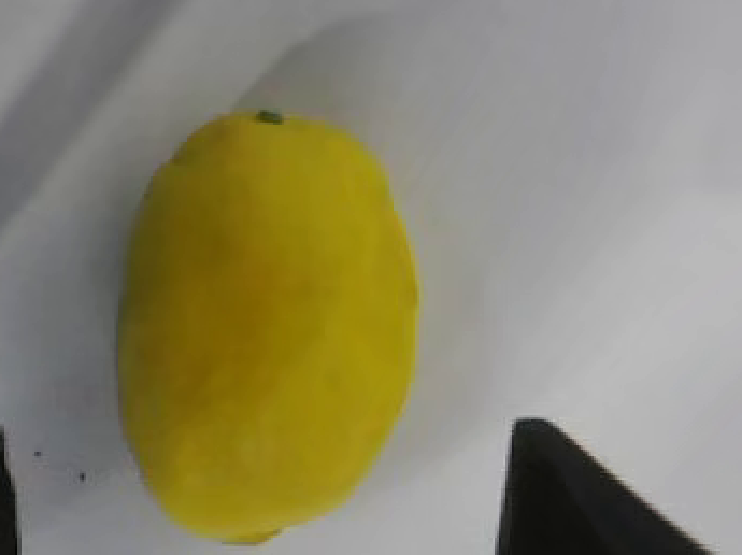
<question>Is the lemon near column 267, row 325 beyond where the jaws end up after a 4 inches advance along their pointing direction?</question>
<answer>no</answer>
